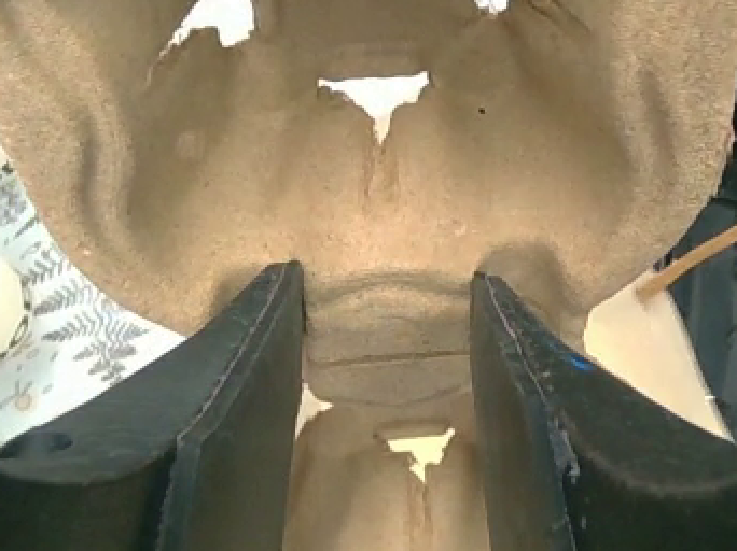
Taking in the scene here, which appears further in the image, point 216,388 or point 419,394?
point 419,394

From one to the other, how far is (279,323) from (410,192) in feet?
0.13

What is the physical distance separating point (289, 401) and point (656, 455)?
6.8 centimetres

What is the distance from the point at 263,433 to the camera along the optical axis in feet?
0.35

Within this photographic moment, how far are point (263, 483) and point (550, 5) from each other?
0.08m

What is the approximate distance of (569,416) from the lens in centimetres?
8.5

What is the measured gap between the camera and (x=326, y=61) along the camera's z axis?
5.96 inches

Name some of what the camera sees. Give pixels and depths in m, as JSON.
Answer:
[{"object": "brown pulp cup carrier", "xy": [350, 31], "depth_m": 0.147}]

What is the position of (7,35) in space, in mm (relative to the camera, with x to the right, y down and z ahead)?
(-47, -31, 108)

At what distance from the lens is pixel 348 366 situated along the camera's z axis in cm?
16.0

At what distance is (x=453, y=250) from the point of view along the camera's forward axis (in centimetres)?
14.5

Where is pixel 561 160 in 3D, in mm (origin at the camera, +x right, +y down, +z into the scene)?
(32, -19, 137)

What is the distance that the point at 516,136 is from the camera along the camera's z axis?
142mm

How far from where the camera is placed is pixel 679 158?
0.12 metres

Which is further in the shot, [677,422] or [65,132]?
[65,132]

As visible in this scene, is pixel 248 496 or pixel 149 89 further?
pixel 149 89

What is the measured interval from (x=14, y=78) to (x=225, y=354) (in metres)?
0.05

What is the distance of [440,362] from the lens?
0.526ft
